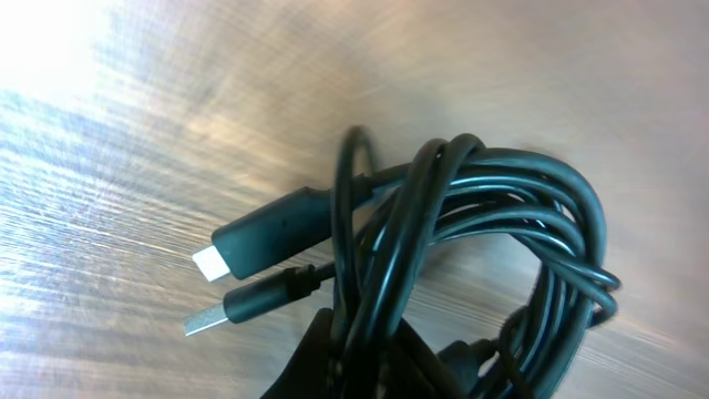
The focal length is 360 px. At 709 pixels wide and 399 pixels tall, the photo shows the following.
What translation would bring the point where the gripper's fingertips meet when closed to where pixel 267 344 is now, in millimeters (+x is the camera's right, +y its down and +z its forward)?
(-35, 24, 50)

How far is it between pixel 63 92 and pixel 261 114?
0.054 m

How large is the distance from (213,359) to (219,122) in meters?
0.091

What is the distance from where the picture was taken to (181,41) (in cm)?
10.4

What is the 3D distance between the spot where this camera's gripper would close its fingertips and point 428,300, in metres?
0.081

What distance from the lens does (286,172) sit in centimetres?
12.6

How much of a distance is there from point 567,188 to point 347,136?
0.230ft

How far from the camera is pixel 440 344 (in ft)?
0.588

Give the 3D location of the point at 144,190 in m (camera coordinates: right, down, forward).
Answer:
(-0.066, -0.003, 0.112)

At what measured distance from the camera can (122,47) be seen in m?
0.099

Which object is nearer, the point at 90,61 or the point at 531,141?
the point at 90,61

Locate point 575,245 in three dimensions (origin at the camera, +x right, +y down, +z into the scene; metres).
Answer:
(0.068, 0.014, 0.110)

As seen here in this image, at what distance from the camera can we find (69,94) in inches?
3.88

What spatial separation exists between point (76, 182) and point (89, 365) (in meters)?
0.066

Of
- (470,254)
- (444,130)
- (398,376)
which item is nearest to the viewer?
(398,376)

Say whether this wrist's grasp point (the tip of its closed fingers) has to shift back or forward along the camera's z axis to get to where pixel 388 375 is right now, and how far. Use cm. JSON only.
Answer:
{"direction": "back", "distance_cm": 3.4}

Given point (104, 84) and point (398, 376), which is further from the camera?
point (104, 84)

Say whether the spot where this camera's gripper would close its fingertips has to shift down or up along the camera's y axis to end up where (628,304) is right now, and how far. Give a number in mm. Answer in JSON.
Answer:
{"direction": "down", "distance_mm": 33}

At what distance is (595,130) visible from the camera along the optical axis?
0.171 metres

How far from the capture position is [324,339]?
75 millimetres

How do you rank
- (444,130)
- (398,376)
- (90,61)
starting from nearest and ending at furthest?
(398,376) → (90,61) → (444,130)

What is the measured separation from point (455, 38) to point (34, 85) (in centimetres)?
13.2

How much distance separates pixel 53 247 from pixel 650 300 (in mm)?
320

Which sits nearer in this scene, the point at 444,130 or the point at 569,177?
the point at 569,177

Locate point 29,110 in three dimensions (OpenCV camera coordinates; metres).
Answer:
(-0.089, -0.025, 0.097)

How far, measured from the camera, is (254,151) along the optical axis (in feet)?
0.395

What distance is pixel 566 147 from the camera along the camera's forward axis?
6.63 inches
